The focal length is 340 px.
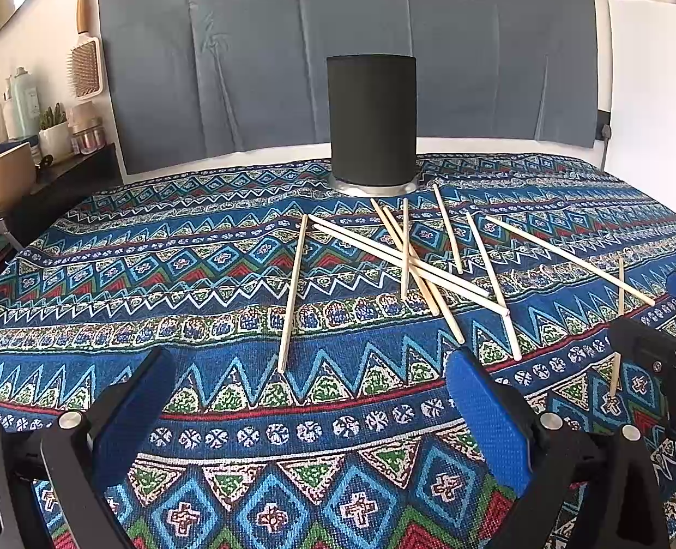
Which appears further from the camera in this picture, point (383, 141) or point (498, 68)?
point (498, 68)

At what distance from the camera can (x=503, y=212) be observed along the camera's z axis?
1.123ft

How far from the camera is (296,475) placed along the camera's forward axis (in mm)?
126

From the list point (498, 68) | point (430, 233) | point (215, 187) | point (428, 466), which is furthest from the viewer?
point (498, 68)

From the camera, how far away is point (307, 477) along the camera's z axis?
0.410 ft

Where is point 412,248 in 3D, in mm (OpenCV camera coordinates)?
(62, -21, 272)

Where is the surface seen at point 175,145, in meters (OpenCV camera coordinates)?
(-0.307, -0.246, 0.551)

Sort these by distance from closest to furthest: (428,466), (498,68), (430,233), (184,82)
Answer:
(428,466) → (430,233) → (184,82) → (498,68)

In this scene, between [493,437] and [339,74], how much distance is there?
365 mm

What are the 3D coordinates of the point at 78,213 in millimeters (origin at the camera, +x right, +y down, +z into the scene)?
(-360, -81, 359)

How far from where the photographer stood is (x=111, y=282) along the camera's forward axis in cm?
24.3

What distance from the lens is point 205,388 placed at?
0.538 feet

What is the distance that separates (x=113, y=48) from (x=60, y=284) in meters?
0.494

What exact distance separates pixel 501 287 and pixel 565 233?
0.500 ft

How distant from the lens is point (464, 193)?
392 mm

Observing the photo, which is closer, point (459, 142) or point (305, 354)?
point (305, 354)

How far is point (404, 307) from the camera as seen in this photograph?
0.718 feet

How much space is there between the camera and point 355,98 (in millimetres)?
331

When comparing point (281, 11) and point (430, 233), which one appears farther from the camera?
point (281, 11)

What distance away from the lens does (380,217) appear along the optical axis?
0.332 metres

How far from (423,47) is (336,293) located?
1.844ft

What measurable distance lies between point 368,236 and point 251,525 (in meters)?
0.247

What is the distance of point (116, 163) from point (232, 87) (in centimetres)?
28.0
